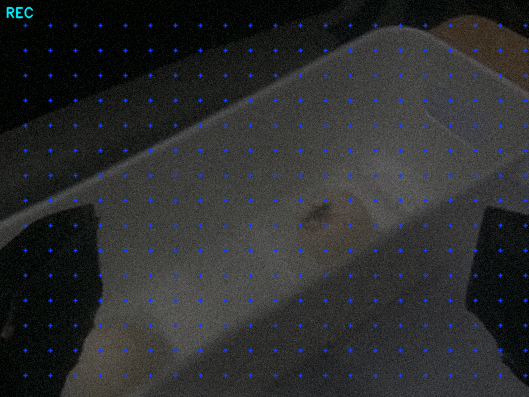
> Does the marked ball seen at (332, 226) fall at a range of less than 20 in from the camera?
Yes.
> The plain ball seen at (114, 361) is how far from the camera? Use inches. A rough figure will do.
8
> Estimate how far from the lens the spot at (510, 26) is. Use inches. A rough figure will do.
52
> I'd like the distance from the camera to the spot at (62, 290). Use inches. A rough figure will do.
3
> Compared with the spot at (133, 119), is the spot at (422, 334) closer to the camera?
Yes.
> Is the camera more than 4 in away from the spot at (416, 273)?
Yes.
